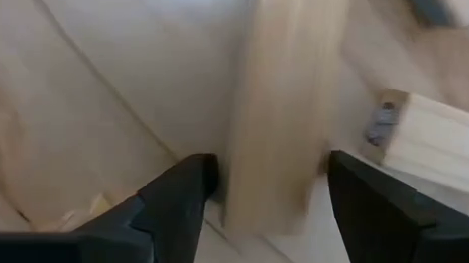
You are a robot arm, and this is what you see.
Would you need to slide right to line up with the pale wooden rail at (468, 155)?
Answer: Yes.
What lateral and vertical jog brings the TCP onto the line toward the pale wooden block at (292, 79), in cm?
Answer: Just 0.6 centimeters to the right and 3.2 centimeters up.
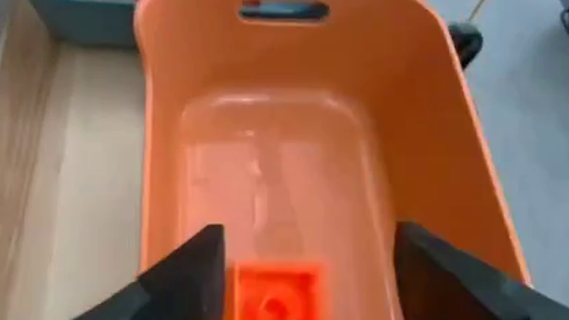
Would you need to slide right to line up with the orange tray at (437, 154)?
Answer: Yes.
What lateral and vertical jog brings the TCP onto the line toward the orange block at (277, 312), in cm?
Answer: Just 0.5 centimeters to the left and 6.3 centimeters down.
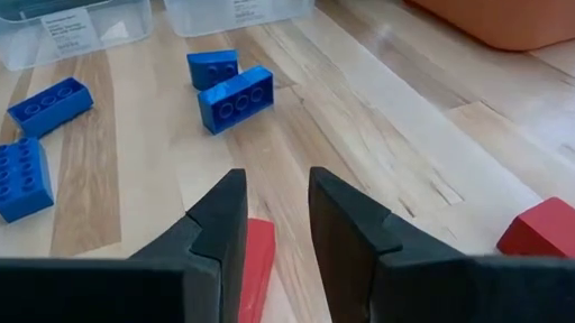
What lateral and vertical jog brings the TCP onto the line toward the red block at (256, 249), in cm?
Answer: Just 0.2 centimeters to the left and 7.2 centimeters down.
